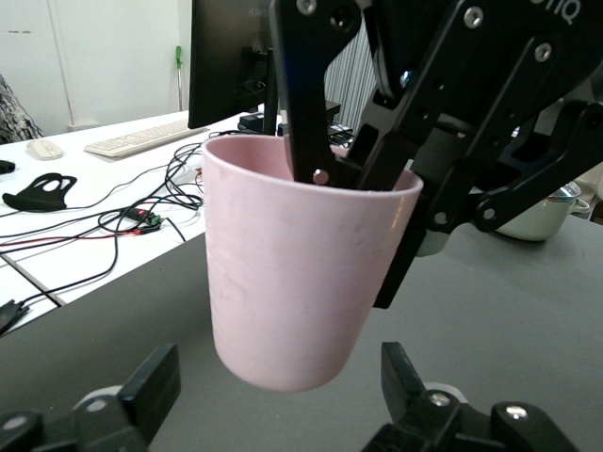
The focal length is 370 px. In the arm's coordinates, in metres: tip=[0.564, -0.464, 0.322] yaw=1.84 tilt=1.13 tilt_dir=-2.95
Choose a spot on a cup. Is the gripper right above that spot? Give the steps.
Cup: at (300, 253)
Where the gripper would land: (281, 368)
Offset right in the image ≈ 0.000 m
Offset up in the image ≈ -0.004 m
Image right, in the arm's axes = (cos(yaw), sin(yaw)) = (cos(1.84), sin(1.84)) = (-0.266, 0.964)
Image up, in the arm's axes = (-sin(yaw), cos(yaw)) = (-0.964, -0.266)
Move = offset right * image right + offset up * image up = 0.000 * (-0.266, 0.964) + (-0.004) * (-0.964, -0.266) = (0.004, 0.001) m
Goal = tip + move = (0.564, -0.464) + (0.004, 0.001) = (0.568, -0.463) m
Distance to move = sqrt(0.004^2 + 0.001^2) = 0.004 m
Lined up (within 0.02 m)? 0.004 < 0.02, so yes
